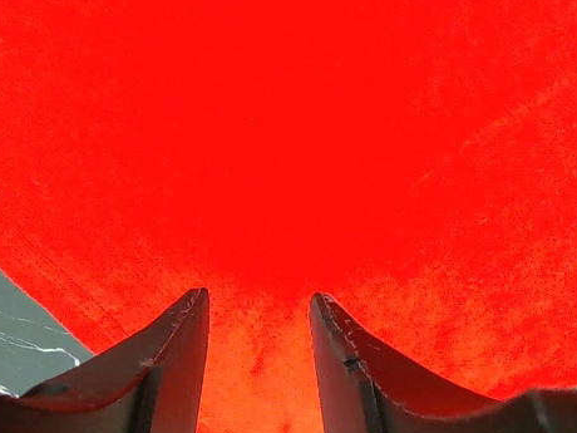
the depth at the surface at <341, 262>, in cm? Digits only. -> 16.3
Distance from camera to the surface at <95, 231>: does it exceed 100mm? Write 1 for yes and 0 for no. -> 1
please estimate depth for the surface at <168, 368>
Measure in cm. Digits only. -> 8.6
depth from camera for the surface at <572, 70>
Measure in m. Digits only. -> 0.122
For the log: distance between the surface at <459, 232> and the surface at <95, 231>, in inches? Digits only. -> 4.8
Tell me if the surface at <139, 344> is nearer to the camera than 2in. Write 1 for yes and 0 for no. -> 0
